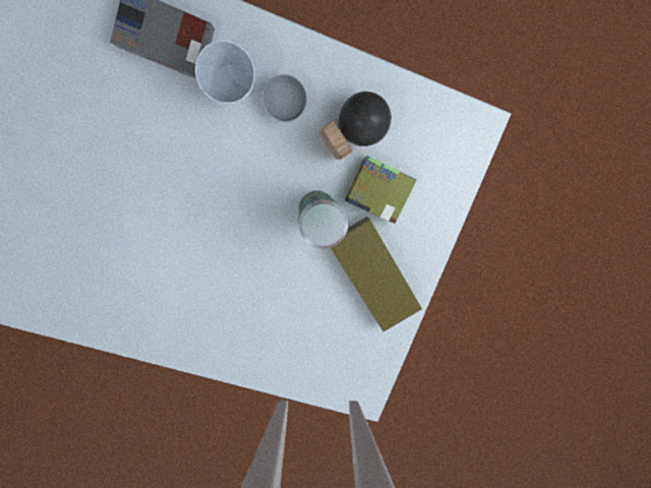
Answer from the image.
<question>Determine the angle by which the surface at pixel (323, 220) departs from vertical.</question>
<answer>About 90°</answer>
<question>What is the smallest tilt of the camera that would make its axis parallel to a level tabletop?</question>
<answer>About 76°</answer>
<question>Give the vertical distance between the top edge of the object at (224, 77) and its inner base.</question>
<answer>About 5 centimetres</answer>
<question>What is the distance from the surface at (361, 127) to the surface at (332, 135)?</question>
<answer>About 4 centimetres</answer>
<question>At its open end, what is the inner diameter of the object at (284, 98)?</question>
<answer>About 5 centimetres</answer>
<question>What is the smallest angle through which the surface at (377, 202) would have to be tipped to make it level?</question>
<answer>About 0°</answer>
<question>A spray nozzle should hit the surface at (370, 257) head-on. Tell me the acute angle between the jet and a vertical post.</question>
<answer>About 0°</answer>
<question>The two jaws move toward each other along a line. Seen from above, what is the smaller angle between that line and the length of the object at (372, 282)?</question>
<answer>About 58°</answer>
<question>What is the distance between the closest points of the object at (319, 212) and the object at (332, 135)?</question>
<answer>About 5 centimetres</answer>
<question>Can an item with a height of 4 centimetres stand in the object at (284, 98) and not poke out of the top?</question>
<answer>No</answer>
